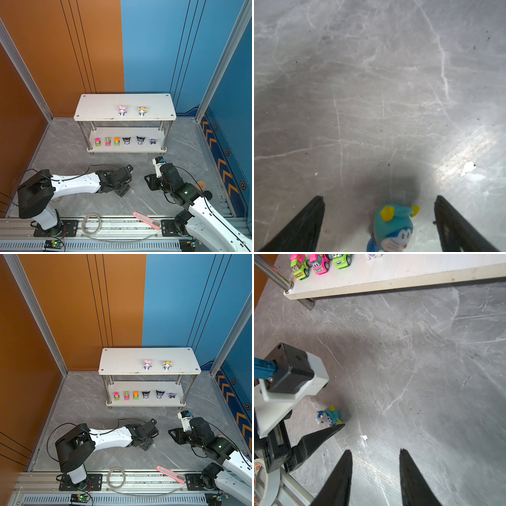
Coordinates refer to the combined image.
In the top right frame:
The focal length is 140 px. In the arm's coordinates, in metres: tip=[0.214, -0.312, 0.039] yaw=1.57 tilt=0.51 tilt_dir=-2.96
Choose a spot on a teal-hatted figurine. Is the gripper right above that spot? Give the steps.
Teal-hatted figurine: pixel (393, 227)
Going straight down, the gripper lands at: (382, 187)
Error right in the picture ≈ 0.009 m
Error up in the picture ≈ -0.013 m
Picture right, in the arm's axes = (cos(yaw), sin(yaw)) = (cos(1.57), sin(1.57)) = (0.001, 1.000)
Picture up, in the arm's axes = (-sin(yaw), cos(yaw)) = (-1.000, 0.001)
Move = error right · picture right + error up · picture up = 0.009 · (0.001, 1.000) + (-0.013) · (-1.000, 0.001) = (0.013, 0.009) m
Goal = tip + move = (0.214, -0.312) + (0.013, 0.009) = (0.227, -0.303) m
Length of the move = √(0.013² + 0.009²) = 0.016 m
Lined up (within 0.02 m)? 0.016 < 0.02, so yes
